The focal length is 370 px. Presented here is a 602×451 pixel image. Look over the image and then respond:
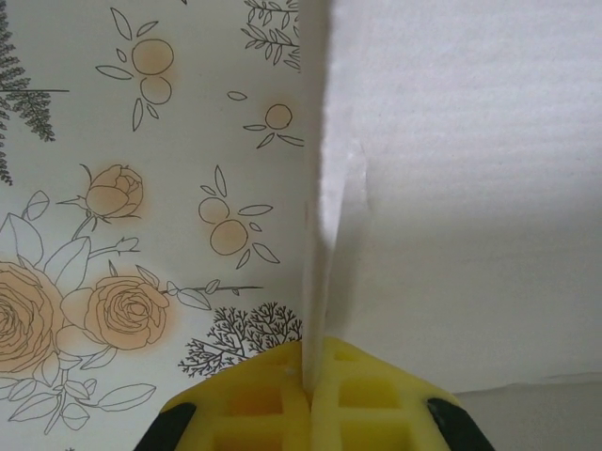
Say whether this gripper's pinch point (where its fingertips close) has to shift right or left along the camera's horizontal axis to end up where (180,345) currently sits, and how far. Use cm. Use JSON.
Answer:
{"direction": "left", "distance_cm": 4.4}

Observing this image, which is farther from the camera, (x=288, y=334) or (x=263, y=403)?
(x=288, y=334)

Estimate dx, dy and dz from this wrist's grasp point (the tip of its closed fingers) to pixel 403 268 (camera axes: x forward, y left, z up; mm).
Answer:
(27, -31, 20)

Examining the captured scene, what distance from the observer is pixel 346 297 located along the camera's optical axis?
0.122m

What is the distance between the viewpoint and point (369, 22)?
0.361 feet

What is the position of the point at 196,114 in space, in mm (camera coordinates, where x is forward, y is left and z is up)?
(116, 34, 36)

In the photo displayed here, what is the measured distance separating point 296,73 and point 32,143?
0.086 metres

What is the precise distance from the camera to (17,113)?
11.3cm

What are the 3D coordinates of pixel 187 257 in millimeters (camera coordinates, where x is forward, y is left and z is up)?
(121, 39, -11)

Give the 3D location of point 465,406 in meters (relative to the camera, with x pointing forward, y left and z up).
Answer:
(0.130, -0.058, -0.065)

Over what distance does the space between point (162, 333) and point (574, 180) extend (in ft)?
0.482

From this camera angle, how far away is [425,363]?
12.7 cm

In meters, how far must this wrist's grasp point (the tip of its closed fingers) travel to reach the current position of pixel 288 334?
0.033

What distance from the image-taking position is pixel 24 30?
11.1 centimetres

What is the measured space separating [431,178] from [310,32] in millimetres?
59

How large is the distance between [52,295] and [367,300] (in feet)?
0.343

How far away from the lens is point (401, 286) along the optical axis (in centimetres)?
12.2

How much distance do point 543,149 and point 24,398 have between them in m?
0.192

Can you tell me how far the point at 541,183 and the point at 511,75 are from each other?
3.6 cm

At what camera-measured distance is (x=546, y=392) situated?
0.132 meters

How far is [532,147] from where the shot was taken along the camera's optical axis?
0.385 ft

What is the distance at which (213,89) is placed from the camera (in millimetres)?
115

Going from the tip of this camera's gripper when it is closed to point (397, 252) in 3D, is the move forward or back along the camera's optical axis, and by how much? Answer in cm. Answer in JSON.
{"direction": "forward", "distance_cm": 2.6}

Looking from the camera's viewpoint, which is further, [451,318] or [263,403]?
[451,318]
